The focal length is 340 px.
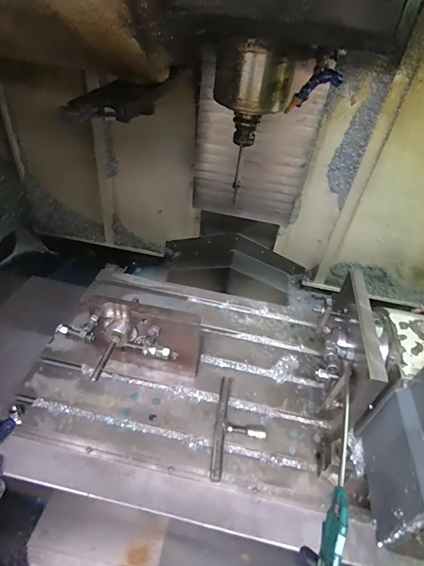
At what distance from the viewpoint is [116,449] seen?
0.746 metres

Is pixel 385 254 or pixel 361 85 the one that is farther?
pixel 385 254

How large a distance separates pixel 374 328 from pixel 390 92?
35.75 inches

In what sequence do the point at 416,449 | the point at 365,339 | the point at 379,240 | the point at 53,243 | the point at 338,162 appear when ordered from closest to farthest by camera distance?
the point at 416,449, the point at 365,339, the point at 338,162, the point at 379,240, the point at 53,243

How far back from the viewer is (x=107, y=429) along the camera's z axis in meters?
0.753

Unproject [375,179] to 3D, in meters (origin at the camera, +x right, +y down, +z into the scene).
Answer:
(0.643, -0.408, 1.330)

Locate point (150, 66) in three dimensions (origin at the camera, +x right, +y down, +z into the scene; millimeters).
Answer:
(-125, -436, 682)

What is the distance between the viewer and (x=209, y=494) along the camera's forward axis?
0.728 m

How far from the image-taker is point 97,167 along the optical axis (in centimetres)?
152.7

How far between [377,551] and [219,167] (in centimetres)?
129.7

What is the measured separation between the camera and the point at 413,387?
553 mm

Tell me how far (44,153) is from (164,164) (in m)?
0.574

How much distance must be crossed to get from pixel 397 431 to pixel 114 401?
0.585m

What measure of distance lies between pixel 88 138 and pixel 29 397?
1082mm

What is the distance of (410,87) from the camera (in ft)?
3.655

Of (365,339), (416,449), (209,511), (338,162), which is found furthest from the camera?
(338,162)

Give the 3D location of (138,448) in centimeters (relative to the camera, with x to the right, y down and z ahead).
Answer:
(-16.2, 36.3, 74.2)

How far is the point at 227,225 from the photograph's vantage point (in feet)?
5.200

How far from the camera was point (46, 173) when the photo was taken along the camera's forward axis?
161.3 centimetres

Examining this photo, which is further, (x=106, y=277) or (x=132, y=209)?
(x=132, y=209)

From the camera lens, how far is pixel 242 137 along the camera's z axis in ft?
2.466

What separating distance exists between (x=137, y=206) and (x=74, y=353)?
925mm

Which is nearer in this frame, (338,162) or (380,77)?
(380,77)
